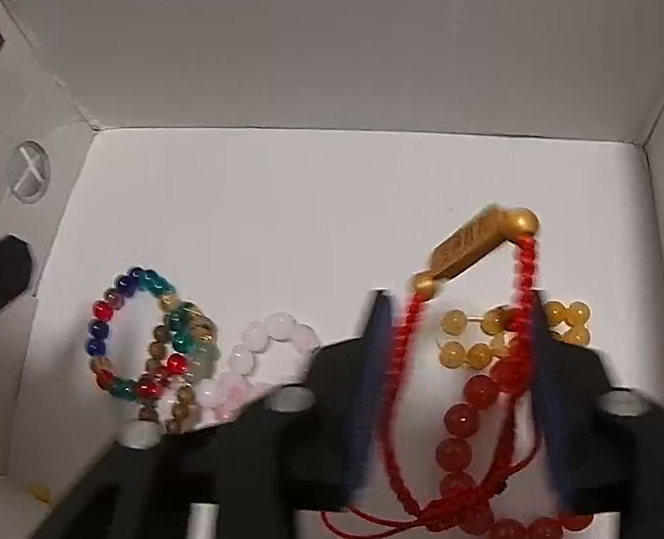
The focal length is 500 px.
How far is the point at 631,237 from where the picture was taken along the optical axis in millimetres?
192

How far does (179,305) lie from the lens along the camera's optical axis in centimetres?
22.3

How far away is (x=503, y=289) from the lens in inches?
7.86

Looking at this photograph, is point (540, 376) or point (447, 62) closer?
point (540, 376)

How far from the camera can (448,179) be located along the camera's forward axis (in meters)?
0.225

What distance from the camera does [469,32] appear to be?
0.171 metres

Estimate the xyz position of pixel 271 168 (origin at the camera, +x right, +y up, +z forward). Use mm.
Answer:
(-32, 50, 249)

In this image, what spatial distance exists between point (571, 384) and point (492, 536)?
11.3 centimetres

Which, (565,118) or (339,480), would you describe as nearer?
(339,480)

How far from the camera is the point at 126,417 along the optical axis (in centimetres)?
21.9

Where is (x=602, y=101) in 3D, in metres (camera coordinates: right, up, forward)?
(0.117, 0.072, 0.186)

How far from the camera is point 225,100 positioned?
24.2cm

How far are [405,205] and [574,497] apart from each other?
174 mm

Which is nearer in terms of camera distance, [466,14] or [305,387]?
[305,387]

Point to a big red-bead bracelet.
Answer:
[474,434]

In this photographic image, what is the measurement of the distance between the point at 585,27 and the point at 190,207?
0.666 feet

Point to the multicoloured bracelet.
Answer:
(134, 337)

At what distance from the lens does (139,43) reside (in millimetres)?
213

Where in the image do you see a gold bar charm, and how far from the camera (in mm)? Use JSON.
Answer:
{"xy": [478, 240], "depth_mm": 111}

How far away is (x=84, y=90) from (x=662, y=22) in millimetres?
296
